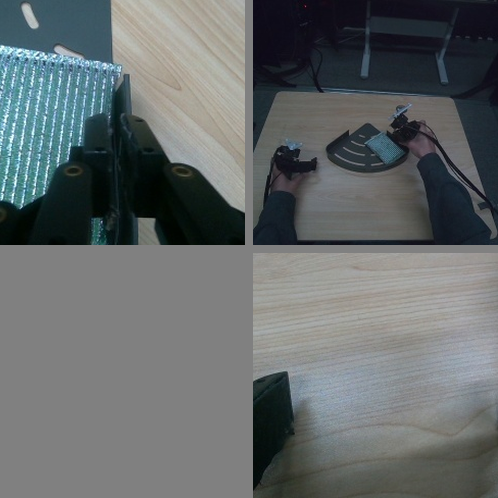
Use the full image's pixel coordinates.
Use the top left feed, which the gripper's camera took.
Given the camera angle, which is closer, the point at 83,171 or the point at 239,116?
the point at 83,171

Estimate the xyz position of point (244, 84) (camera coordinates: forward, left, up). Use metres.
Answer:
(0.220, -0.104, 0.033)

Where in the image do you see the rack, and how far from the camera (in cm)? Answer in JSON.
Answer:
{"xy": [39, 26], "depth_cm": 18.1}

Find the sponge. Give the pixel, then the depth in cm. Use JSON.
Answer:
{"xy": [35, 128], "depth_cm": 13.6}

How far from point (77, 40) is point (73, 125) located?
0.081m

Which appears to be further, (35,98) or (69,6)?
(69,6)

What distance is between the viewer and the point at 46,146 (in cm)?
13.5

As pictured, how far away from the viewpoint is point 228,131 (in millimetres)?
205

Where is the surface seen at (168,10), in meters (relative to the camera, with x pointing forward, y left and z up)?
(0.217, -0.040, 0.099)

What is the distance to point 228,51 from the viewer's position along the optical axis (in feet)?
0.734

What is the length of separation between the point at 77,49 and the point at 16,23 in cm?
5.2

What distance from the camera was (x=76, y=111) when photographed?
5.76 inches

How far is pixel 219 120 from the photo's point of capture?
0.205 metres

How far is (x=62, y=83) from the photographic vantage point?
149 mm

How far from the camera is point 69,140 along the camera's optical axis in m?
0.140

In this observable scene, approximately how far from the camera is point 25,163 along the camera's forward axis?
12.9 cm

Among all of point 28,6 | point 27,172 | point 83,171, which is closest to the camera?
point 83,171

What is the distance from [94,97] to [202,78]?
0.105 metres

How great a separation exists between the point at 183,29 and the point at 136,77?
0.065m
